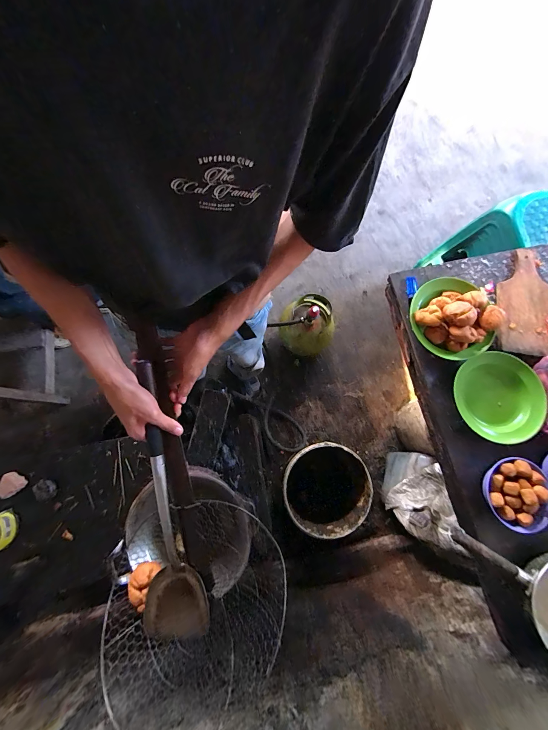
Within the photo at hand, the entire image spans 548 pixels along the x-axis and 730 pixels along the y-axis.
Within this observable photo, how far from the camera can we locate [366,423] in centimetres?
146.4

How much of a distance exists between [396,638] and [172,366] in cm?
88.1

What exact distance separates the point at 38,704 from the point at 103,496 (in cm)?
54.8

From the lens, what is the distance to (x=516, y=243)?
0.986 meters

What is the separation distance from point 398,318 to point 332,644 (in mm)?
874

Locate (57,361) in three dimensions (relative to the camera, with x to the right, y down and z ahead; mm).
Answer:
(-1054, -17, 1427)

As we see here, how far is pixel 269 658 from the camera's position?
70.8cm

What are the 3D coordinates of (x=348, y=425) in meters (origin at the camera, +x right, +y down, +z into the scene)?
(0.372, 0.302, 1.463)

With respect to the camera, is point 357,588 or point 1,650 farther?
point 1,650

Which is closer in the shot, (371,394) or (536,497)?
(536,497)

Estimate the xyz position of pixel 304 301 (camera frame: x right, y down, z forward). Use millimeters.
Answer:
(139, -293, 1342)

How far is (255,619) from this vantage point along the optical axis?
77.6 cm

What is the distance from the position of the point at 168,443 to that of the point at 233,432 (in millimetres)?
461

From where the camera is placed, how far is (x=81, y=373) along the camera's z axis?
1.467 meters

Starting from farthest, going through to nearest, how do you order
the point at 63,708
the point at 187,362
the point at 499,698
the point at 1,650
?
the point at 1,650 → the point at 63,708 → the point at 499,698 → the point at 187,362

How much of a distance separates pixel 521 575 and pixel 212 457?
0.739m

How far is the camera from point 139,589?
507 mm

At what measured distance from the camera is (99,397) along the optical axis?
1451mm

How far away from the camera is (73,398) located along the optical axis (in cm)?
140.4

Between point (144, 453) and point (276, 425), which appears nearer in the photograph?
point (144, 453)

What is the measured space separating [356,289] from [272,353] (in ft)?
1.928

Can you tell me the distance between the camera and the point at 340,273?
5.330ft

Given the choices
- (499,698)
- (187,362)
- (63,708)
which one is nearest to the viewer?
(187,362)
